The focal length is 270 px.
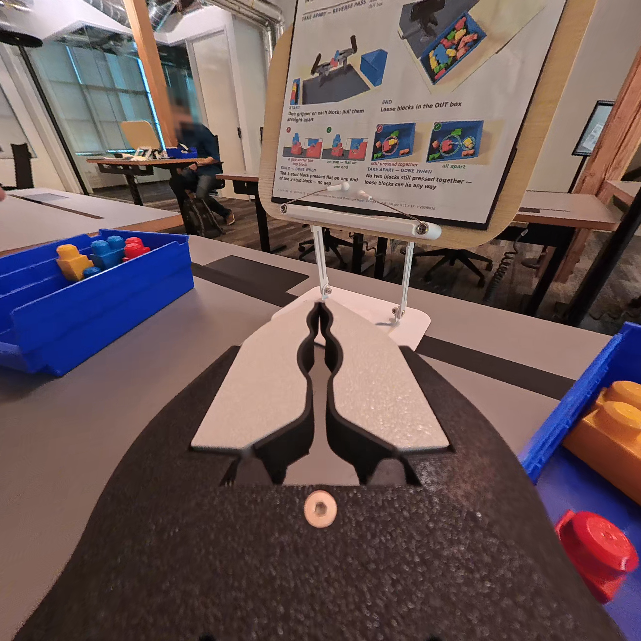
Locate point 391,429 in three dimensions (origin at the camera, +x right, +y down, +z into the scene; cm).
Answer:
(1.8, 2.8, 6.8)

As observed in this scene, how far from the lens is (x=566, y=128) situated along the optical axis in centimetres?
420.2

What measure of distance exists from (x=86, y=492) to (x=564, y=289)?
275.4cm

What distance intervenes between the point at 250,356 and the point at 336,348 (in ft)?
0.10

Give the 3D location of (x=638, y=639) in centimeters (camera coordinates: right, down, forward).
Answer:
(18.3, 18.3, 15.4)

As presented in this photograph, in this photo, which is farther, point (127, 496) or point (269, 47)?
point (269, 47)

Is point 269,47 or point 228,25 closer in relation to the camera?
point 228,25

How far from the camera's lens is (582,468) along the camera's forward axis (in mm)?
235

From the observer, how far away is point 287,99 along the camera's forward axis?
1.171 ft

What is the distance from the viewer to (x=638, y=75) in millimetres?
1515

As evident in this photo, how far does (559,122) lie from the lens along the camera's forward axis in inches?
167.75

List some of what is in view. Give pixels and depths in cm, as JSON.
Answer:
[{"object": "person", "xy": [197, 156], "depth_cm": 318.5}, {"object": "white stand", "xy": [367, 222], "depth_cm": 30.9}, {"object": "red block", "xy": [596, 555], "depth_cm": 14.4}, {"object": "orange block", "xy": [617, 426], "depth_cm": 21.3}]

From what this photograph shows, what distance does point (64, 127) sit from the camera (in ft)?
15.80

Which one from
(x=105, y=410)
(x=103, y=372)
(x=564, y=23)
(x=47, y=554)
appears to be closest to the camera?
(x=47, y=554)

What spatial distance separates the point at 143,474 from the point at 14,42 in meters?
5.16

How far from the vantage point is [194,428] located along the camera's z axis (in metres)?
0.07

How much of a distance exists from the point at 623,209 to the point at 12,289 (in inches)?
81.93

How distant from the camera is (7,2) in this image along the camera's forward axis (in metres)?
3.81
